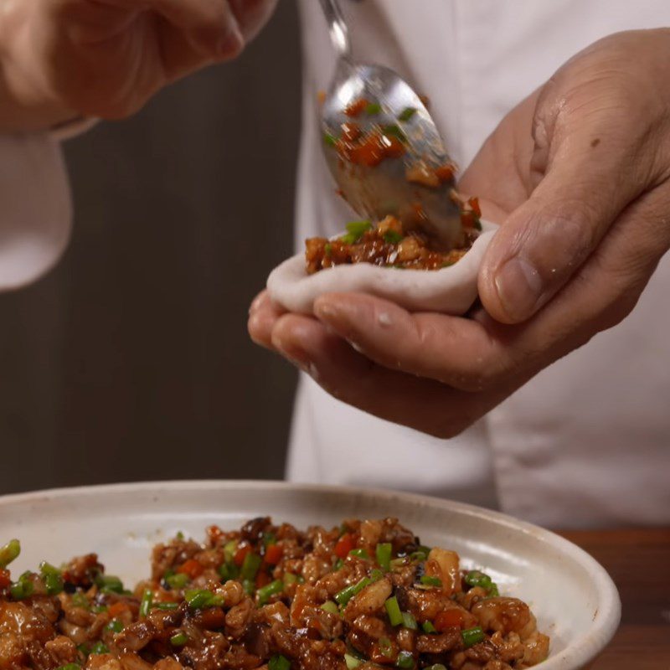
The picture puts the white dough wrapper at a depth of 55.2 cm.
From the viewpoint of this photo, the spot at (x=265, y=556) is 60.7 cm away.
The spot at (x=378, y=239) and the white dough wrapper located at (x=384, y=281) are 3.3 cm apart.
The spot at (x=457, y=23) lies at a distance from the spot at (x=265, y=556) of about 29.2 cm.
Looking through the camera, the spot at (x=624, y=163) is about 55.4 cm away.
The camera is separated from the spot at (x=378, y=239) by 58.0 cm.
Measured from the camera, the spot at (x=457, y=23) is 77.3 cm away.
